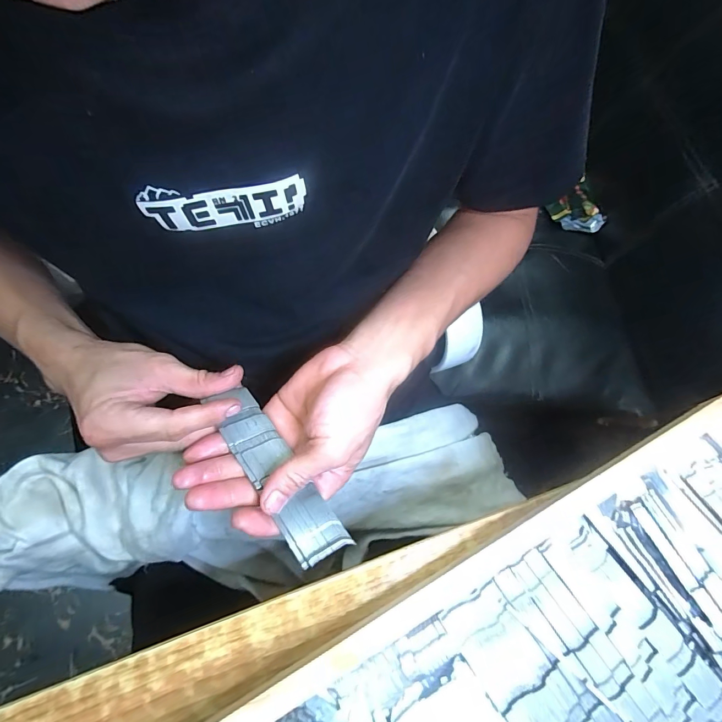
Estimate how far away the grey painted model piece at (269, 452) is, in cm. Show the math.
Endpoints: (222, 392), (328, 557)
True size: about 14.0 cm
Size in pixels = sqrt((328 - 222)^2 + (557 - 392)^2) = 196 px
Focal length: about 380 px
Distance from the camera = focal length * true size / size in pixels = 380 * 14.0 / 196 = 27.1 cm
